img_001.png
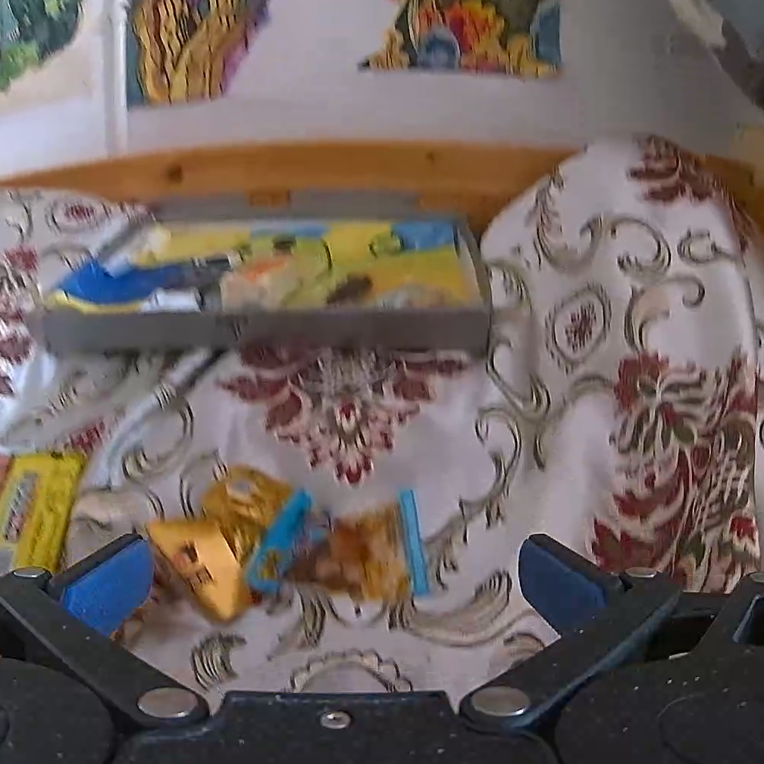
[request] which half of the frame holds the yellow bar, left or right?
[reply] left
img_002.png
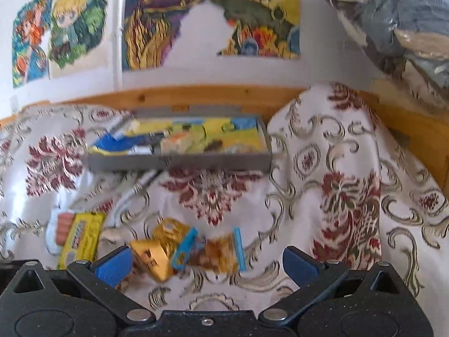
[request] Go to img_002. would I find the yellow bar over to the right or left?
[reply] left
